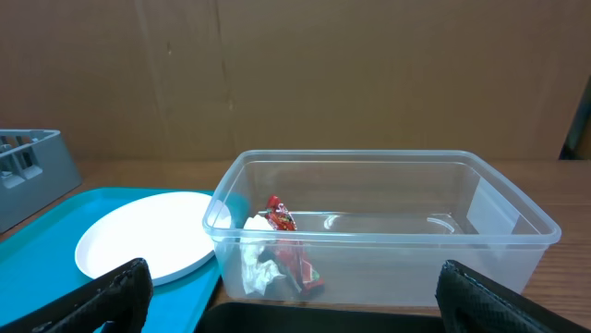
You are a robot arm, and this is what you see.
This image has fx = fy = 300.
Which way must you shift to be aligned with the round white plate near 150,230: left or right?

Left

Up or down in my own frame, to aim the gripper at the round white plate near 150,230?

Down

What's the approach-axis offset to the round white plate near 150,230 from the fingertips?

About 26.3 centimeters

